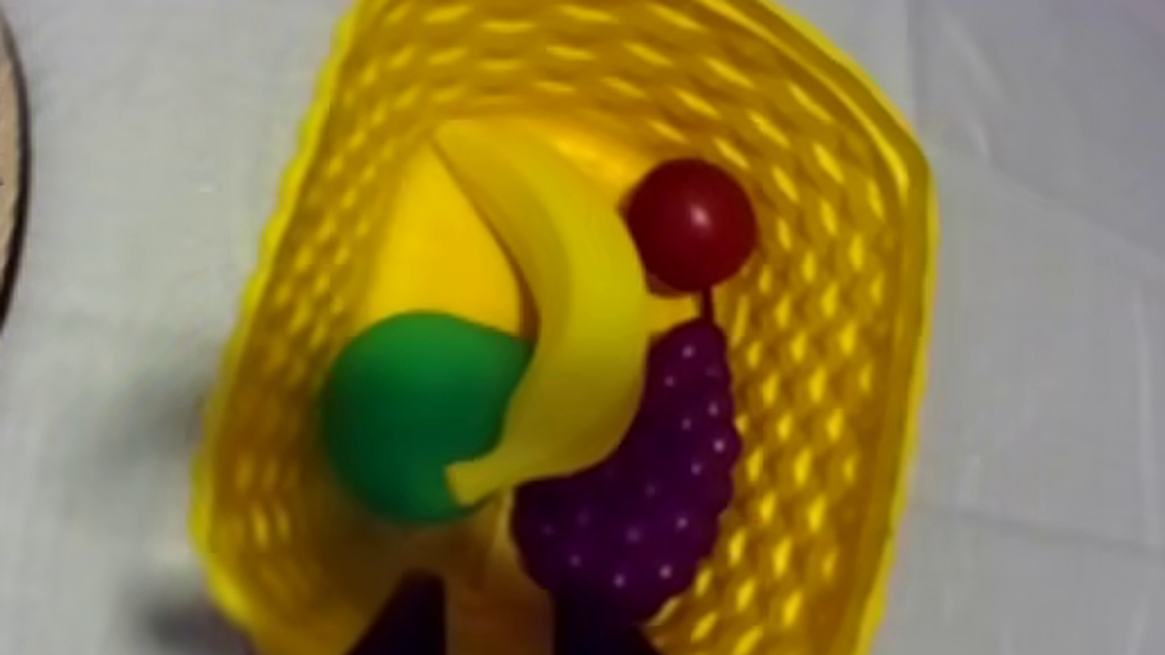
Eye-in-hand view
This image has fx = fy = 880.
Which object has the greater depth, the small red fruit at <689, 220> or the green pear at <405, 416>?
small red fruit
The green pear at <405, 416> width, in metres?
0.052
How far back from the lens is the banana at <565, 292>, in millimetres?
255
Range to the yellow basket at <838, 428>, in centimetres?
25.8
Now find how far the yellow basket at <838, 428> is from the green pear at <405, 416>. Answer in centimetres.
13.0
